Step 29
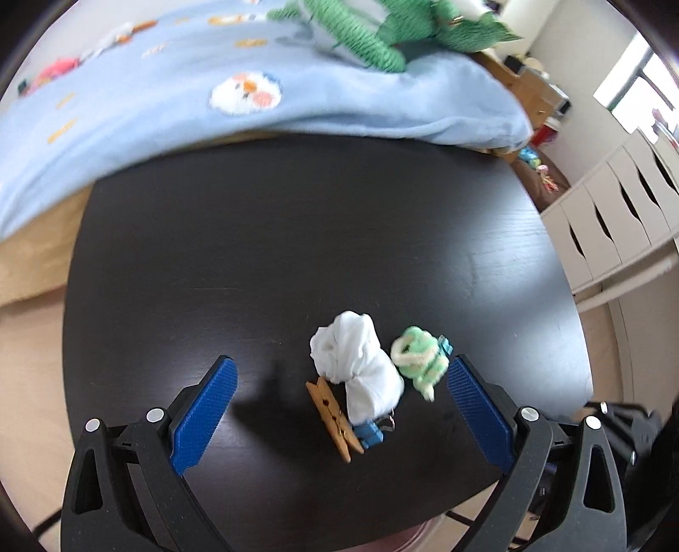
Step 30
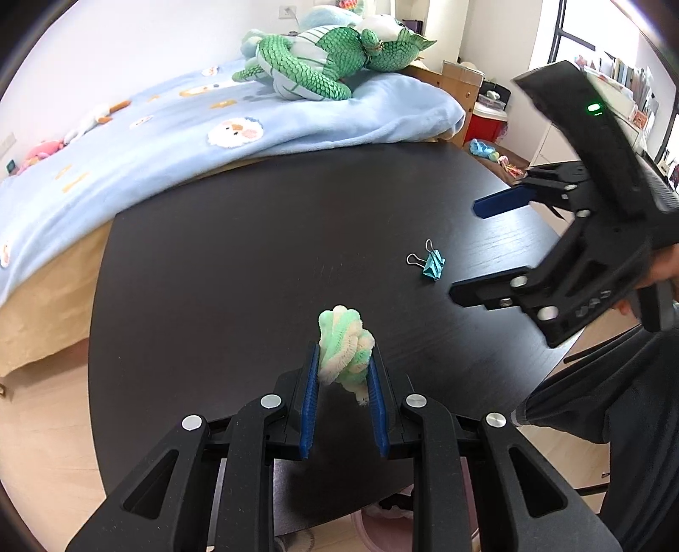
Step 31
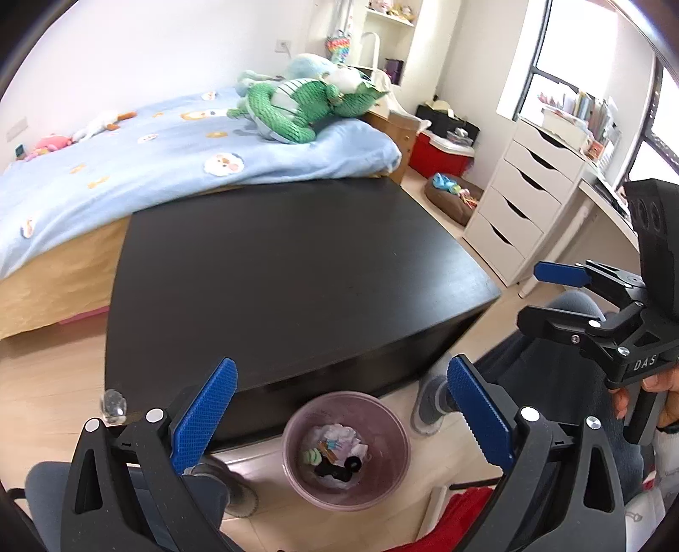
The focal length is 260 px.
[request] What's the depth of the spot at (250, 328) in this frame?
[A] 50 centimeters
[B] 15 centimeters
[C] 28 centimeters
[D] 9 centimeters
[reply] C
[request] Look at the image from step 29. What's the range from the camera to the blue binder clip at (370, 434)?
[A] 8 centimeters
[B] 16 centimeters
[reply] B
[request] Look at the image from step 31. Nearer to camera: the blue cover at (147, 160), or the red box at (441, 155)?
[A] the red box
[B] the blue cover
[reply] B
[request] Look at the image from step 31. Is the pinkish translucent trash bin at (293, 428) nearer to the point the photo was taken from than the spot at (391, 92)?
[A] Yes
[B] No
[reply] A
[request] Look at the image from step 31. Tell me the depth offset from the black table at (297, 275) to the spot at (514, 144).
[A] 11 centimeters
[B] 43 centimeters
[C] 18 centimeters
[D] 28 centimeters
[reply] B
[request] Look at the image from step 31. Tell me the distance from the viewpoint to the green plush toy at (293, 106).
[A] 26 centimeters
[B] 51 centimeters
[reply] B
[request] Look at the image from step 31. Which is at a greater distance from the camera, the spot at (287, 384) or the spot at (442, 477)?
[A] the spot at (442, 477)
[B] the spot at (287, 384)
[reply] A
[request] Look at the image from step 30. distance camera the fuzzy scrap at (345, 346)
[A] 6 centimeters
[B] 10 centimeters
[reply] B
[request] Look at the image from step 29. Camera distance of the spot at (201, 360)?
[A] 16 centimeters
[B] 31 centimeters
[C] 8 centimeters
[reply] A
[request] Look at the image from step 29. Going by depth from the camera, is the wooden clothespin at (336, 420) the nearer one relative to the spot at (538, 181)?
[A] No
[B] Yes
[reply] B
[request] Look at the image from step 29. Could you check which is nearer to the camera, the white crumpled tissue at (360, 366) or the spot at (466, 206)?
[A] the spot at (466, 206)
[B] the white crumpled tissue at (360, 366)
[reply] B
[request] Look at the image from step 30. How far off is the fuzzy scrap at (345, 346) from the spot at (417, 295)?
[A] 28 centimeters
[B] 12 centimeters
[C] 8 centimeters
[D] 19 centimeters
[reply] B
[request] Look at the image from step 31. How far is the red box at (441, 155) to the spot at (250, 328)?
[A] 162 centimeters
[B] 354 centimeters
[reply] A
